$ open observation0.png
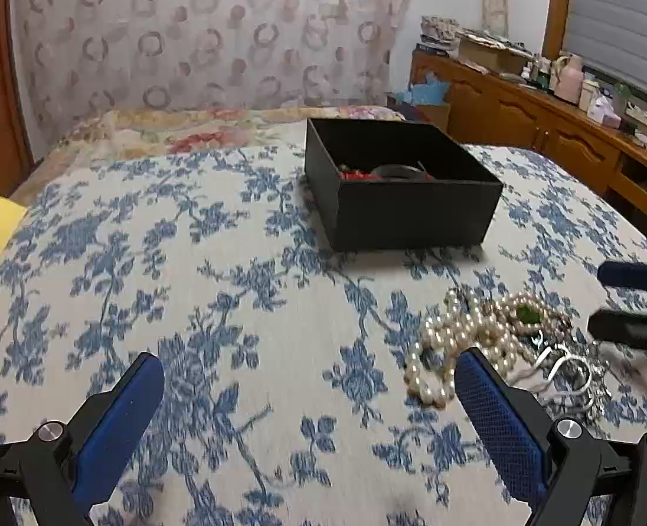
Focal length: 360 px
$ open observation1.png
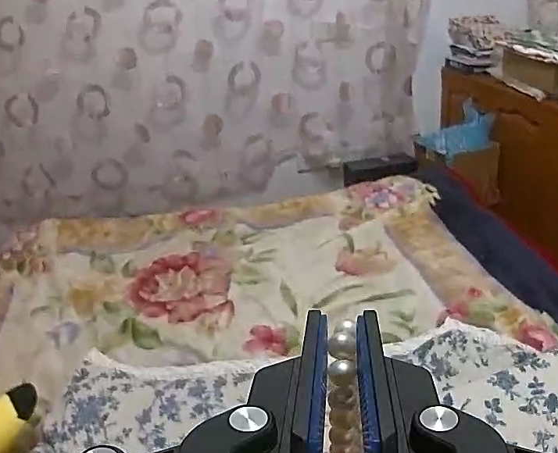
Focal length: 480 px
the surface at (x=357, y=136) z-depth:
218.8 centimetres
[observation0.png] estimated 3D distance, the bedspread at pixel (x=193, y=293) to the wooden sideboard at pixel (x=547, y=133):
161.0 centimetres
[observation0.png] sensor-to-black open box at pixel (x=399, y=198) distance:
23.2 centimetres
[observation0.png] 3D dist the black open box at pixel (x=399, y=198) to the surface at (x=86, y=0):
211.8 centimetres
